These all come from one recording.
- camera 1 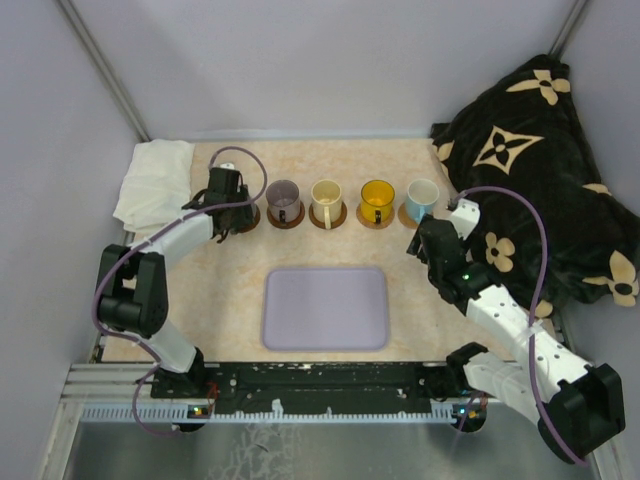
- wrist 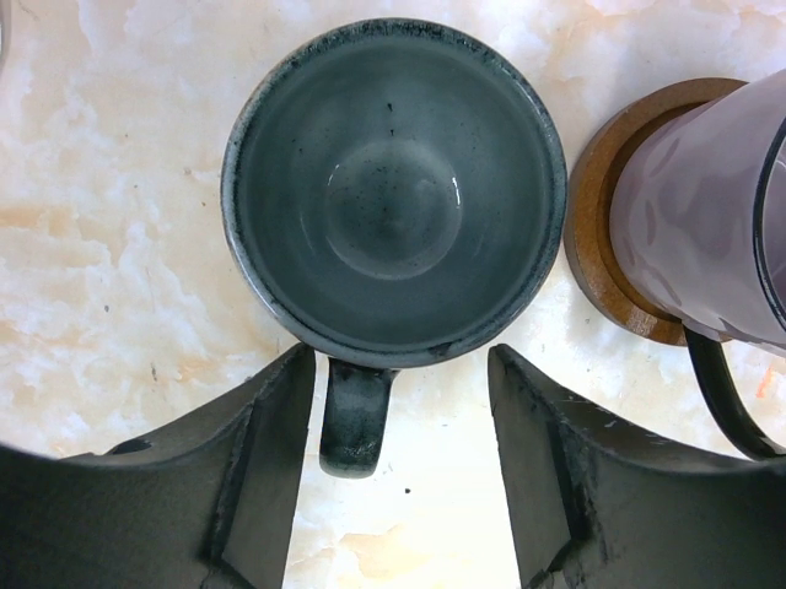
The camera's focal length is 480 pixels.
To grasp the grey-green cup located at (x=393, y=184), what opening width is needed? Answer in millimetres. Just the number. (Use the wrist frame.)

77

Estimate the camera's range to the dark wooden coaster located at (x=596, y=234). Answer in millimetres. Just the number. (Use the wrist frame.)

195

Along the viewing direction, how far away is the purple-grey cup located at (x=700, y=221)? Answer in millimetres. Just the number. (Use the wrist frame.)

133

